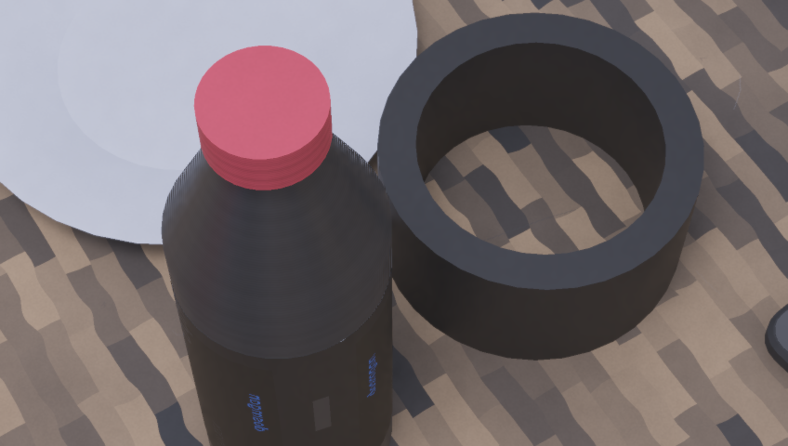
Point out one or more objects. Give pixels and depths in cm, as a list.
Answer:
- bottle [281,262]: 40.8 cm

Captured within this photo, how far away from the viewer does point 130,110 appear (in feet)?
1.946

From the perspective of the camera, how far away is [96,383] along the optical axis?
0.548m

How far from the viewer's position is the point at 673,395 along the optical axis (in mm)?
546

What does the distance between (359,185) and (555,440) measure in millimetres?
153

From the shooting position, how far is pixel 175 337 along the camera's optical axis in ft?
1.823

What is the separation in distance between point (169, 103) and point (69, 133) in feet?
0.115

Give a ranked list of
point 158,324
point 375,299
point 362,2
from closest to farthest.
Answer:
point 375,299 → point 158,324 → point 362,2

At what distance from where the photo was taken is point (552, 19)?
558 millimetres

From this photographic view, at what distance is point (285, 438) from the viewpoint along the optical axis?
0.479 meters

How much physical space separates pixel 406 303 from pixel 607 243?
7.6 cm

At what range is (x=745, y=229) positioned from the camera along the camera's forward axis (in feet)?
1.886

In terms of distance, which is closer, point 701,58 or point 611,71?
point 611,71

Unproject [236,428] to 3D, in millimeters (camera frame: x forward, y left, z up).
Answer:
(483, 43, -57)

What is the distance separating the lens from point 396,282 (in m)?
0.563

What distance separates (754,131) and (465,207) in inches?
4.04

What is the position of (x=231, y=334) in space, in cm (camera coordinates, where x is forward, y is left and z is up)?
(42.7, 3.9, -2.7)

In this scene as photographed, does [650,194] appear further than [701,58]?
No
